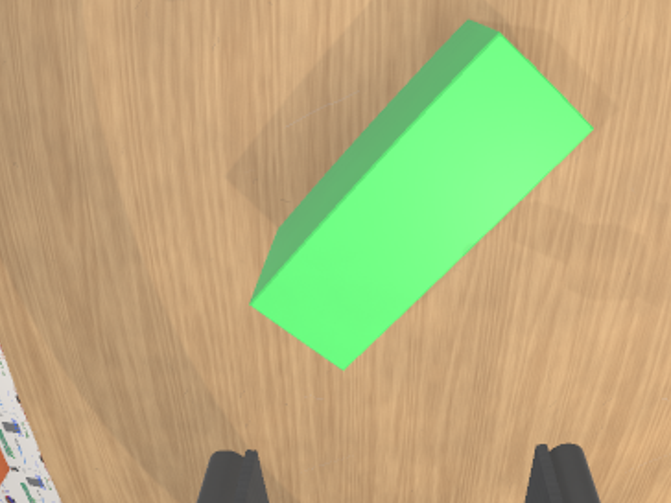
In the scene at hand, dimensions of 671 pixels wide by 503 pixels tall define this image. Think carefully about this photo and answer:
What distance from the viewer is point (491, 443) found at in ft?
1.41

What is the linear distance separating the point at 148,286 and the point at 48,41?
0.17m

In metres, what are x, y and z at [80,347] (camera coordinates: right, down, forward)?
(-0.190, 0.068, 0.416)

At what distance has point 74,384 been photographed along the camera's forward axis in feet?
1.42

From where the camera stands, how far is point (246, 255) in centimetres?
37.5

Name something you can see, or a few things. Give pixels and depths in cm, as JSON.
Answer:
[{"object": "block", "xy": [415, 194], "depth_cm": 25.3}]

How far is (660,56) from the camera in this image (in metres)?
0.30

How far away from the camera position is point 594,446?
0.43 m

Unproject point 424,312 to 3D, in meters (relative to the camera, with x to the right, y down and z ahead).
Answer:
(0.058, 0.039, 0.384)

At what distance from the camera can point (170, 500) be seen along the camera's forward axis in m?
0.48

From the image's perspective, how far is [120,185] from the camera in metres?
0.36

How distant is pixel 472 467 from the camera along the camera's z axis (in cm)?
44.1
